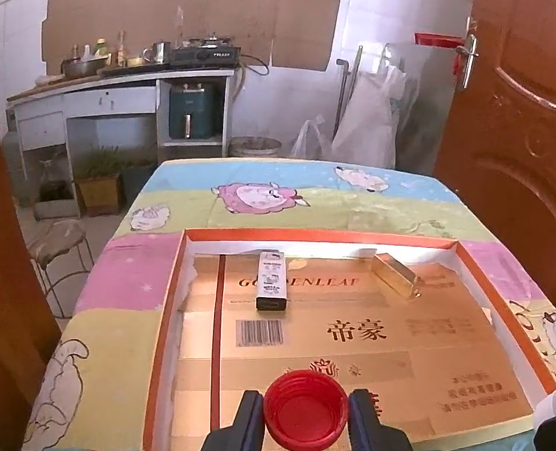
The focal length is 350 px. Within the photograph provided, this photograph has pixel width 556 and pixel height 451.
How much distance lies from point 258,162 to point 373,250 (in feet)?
1.07

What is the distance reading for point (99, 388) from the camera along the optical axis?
20.6 centimetres

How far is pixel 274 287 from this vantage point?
29.3cm

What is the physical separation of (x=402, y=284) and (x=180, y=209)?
29.2 centimetres

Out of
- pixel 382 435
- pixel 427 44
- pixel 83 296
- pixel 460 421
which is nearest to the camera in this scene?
pixel 382 435

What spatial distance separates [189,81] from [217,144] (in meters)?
0.36

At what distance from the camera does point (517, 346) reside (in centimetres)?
24.4

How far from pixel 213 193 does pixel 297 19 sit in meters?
1.78

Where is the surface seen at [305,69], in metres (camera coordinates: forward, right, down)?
(1.956, 0.139, -0.946)

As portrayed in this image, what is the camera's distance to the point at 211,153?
1742 mm

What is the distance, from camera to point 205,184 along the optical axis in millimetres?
528

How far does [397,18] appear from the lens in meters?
1.81

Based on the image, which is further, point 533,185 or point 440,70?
point 440,70

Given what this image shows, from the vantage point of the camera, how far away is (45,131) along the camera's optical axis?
1504 millimetres

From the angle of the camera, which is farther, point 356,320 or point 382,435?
point 356,320

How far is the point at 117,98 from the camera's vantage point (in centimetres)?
147.4

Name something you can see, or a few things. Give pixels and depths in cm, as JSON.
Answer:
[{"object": "red bottle cap", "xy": [306, 413], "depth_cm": 11.1}, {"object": "shallow cardboard tray", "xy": [500, 308], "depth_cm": 27.9}, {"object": "black-and-white lighter", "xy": [273, 279], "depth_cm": 30.3}, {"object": "gold lighter", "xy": [397, 275], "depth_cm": 31.6}]

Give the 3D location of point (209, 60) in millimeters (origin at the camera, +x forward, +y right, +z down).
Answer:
(1440, -310, -757)
